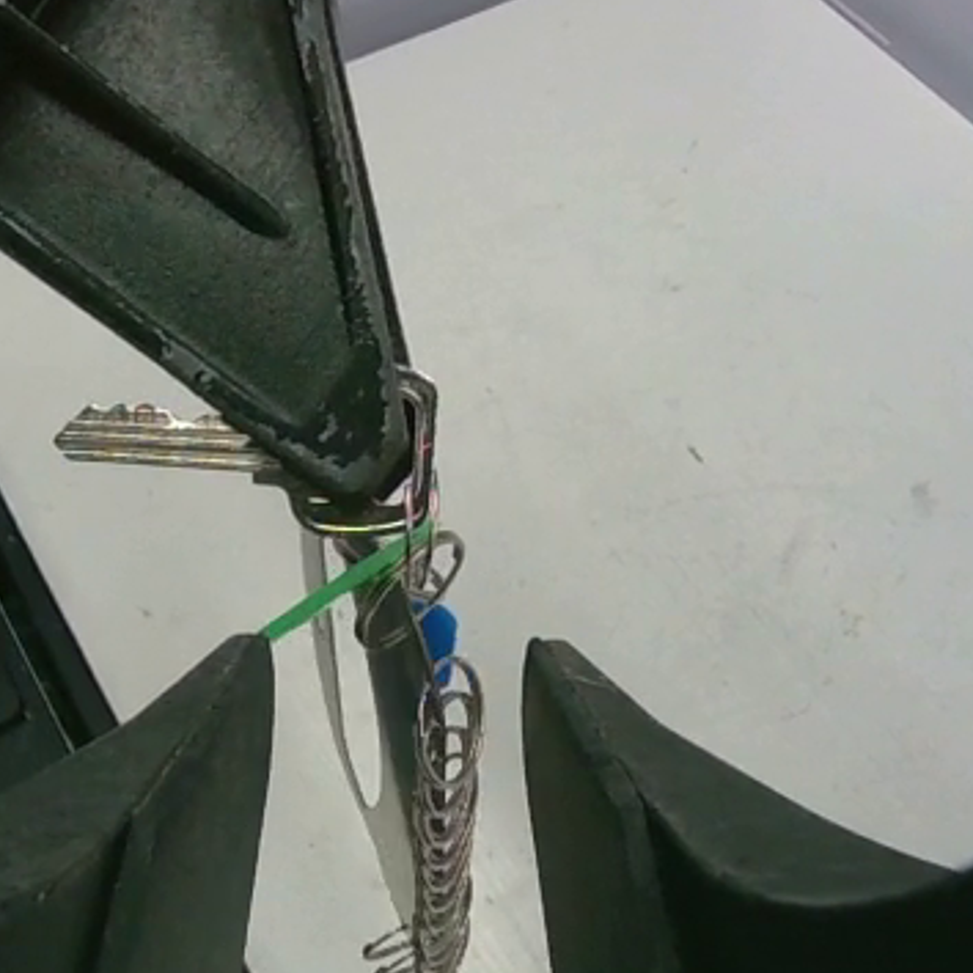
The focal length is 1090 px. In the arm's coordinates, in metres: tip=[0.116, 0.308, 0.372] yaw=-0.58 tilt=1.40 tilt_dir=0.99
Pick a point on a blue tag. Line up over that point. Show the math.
Blue tag: at (438, 636)
Spot straight below the gripper: (396, 710)
Gap right in the image ≈ 0.006 m
Gap up in the image ≈ 0.009 m
Image right, in the arm's axes = (cos(yaw), sin(yaw)) = (cos(-0.58), sin(-0.58)) = (0.836, -0.548)
Image up, in the arm's axes = (-sin(yaw), cos(yaw)) = (0.548, 0.836)
Move = gap right × image right + gap up × image up = 0.006 × (0.836, -0.548) + 0.009 × (0.548, 0.836) = (0.010, 0.004) m
Goal = tip + move = (0.116, 0.308) + (0.010, 0.004) = (0.126, 0.312) m
Distance to move = √(0.010² + 0.004²) = 0.011 m
Lined up already (within 0.02 m)? 0.011 < 0.02, so yes
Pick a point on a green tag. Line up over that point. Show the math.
Green tag: at (355, 578)
Spot straight below the gripper: (396, 710)
Gap right in the image ≈ -0.006 m
Gap up in the image ≈ 0.011 m
Image right, in the arm's axes = (cos(yaw), sin(yaw)) = (cos(-0.58), sin(-0.58)) = (0.836, -0.548)
Image up, in the arm's axes = (-sin(yaw), cos(yaw)) = (0.548, 0.836)
Move = gap right × image right + gap up × image up = -0.006 × (0.836, -0.548) + 0.011 × (0.548, 0.836) = (0.001, 0.012) m
Goal = tip + move = (0.116, 0.308) + (0.001, 0.012) = (0.117, 0.320) m
Distance to move = √(0.001² + 0.012²) = 0.012 m
Lined up already (within 0.02 m)? 0.012 < 0.02, so yes
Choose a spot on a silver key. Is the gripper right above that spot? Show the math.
Silver key: at (163, 443)
Spot straight below the gripper: (396, 710)
Gap right in the image ≈ -0.032 m
Gap up in the image ≈ 0.025 m
Image right, in the arm's axes = (cos(yaw), sin(yaw)) = (cos(-0.58), sin(-0.58)) = (0.836, -0.548)
Image up, in the arm's axes = (-sin(yaw), cos(yaw)) = (0.548, 0.836)
Move = gap right × image right + gap up × image up = -0.032 × (0.836, -0.548) + 0.025 × (0.548, 0.836) = (-0.013, 0.038) m
Goal = tip + move = (0.116, 0.308) + (-0.013, 0.038) = (0.103, 0.346) m
Distance to move = √((-0.013)² + 0.038²) = 0.040 m
Lined up (within 0.02 m)? 0.040 ≥ 0.02, so no
